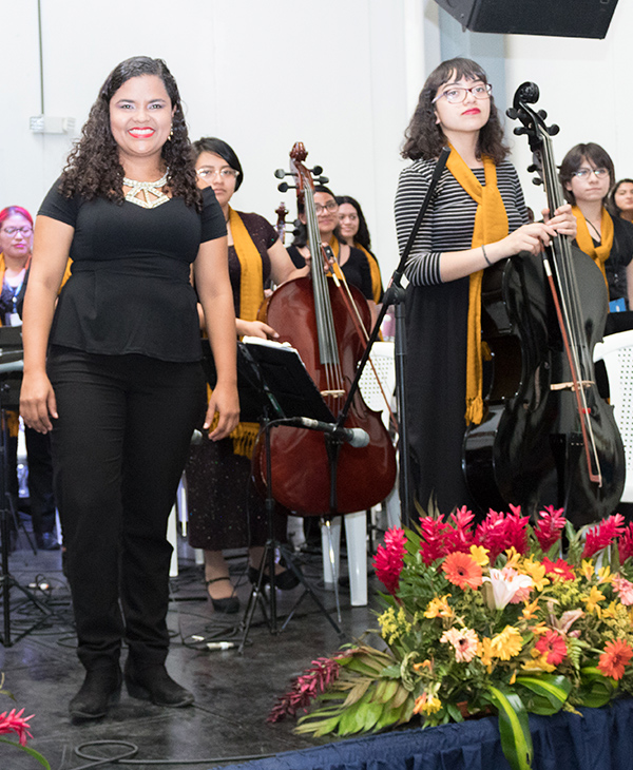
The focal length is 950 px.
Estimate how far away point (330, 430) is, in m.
2.363
